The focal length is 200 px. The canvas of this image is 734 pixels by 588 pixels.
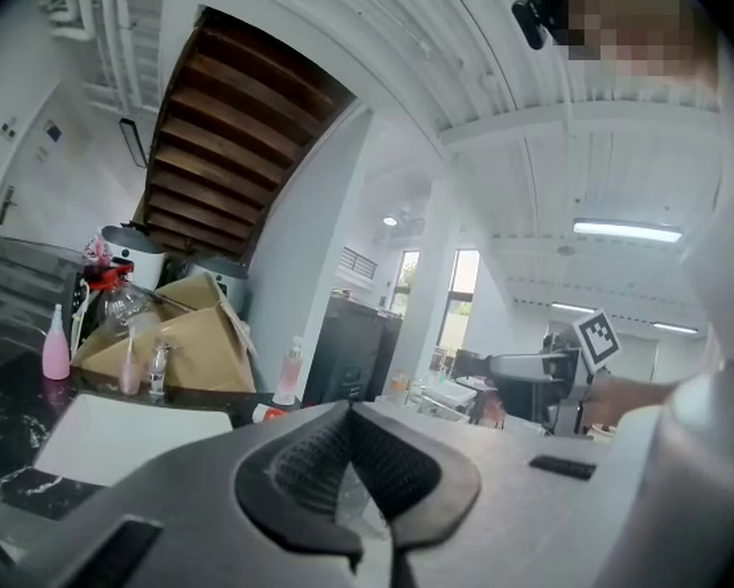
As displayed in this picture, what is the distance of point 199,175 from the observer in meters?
1.334

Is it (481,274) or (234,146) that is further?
(481,274)

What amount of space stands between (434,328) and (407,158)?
155.8 cm

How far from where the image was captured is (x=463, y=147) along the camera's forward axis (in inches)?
55.18

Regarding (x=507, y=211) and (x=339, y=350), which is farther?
(x=507, y=211)

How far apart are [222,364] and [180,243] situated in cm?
228.5

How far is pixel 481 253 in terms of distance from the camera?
9.629 feet

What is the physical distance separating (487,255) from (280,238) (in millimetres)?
3028

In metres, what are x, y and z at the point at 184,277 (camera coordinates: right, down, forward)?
(-1.380, -0.148, 1.186)

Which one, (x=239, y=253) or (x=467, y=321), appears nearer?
(x=239, y=253)

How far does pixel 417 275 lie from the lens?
5.528 ft

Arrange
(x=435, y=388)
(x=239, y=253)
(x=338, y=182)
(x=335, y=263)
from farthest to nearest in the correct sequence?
(x=239, y=253)
(x=435, y=388)
(x=338, y=182)
(x=335, y=263)

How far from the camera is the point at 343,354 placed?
1.282 metres

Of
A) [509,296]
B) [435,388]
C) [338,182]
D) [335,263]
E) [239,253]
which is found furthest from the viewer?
[509,296]

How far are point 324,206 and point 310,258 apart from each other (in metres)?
0.384

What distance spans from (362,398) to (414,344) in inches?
23.44

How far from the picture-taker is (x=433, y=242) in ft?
5.489

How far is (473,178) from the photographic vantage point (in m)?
1.971

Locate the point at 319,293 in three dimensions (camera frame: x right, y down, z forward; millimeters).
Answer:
(-255, -5, 1062)

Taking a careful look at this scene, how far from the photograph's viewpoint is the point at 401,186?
214.4cm

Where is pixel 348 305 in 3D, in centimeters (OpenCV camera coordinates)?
(-11.8, 7.4, 130.5)

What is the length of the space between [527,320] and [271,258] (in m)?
6.679

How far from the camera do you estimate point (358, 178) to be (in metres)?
1.174
